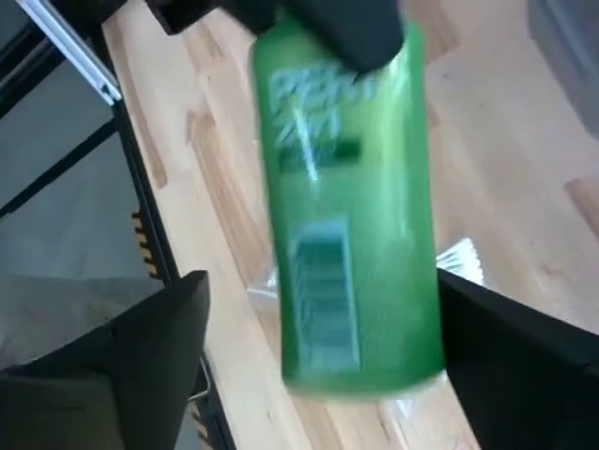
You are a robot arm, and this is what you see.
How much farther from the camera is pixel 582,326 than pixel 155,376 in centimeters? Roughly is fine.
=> ~20 cm.
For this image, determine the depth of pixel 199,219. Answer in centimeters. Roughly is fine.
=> ~40 cm.
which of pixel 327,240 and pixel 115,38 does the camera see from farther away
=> Pixel 115,38.
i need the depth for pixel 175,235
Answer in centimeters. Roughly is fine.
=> ~41 cm.
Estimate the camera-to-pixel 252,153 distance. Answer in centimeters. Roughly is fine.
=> ~38 cm.
